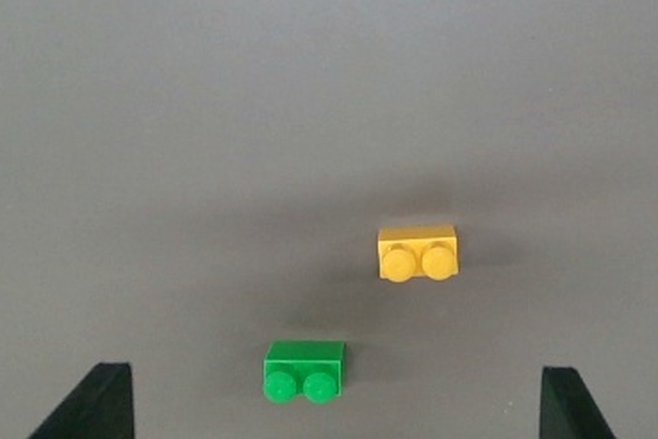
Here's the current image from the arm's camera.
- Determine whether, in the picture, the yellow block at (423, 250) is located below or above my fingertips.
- above
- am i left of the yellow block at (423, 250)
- yes
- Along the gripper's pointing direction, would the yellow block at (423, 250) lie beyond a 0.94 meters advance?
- no
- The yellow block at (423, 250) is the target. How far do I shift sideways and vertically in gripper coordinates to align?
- right 0.042 meters, then down 0.077 meters
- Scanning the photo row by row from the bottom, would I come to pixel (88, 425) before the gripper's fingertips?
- yes
